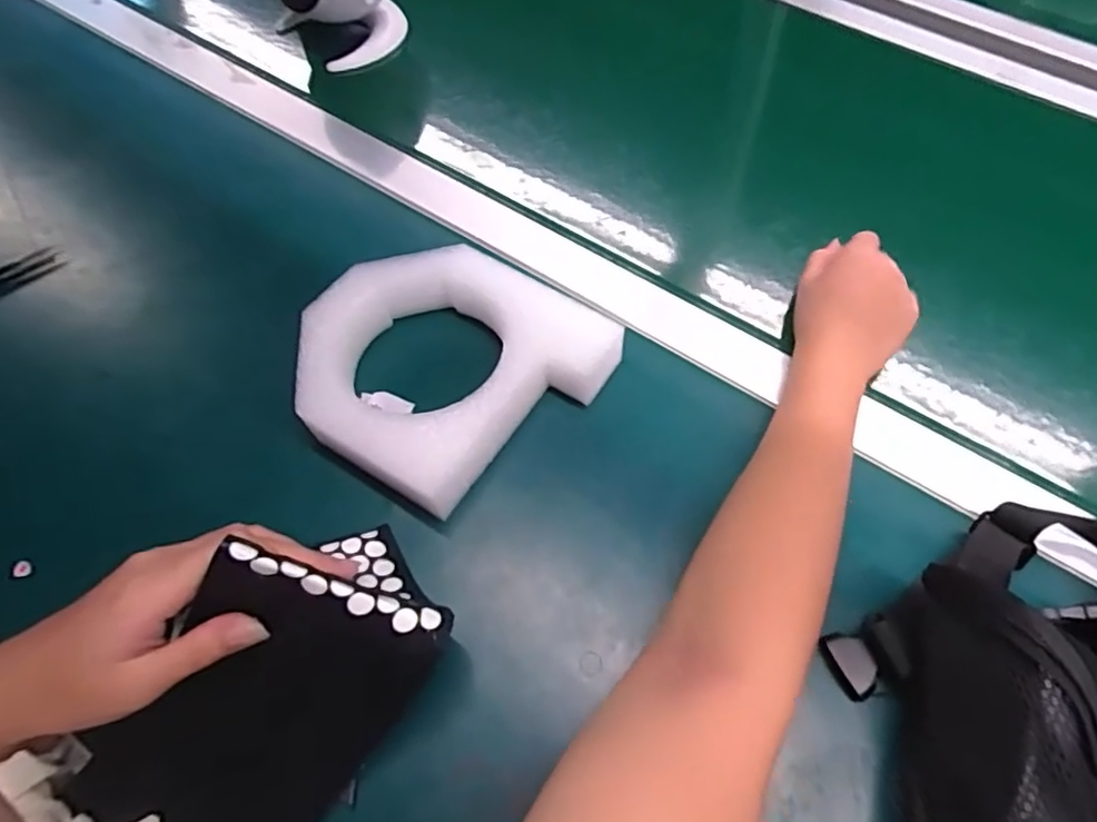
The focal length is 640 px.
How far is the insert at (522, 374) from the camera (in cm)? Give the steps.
Edge pixels: (368, 261), (587, 405)
True span ≈ 16.2 cm
Span in pixels = √((587 − 368)² + (405 − 261)²) = 262 px
Distance from the camera = focal length × true span / span in pixels = 640 × 16.2 / 262 = 39.6 cm
